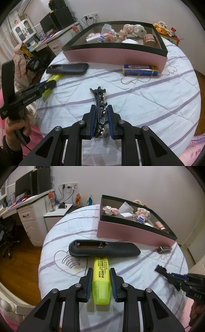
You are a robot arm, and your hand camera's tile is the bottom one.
Would a 14 mm slot accommodate the remote seen at (103, 248) widthwise? -> No
Depth of the remote seen at (103, 248) from the viewer (millimeters)? -> 136 mm
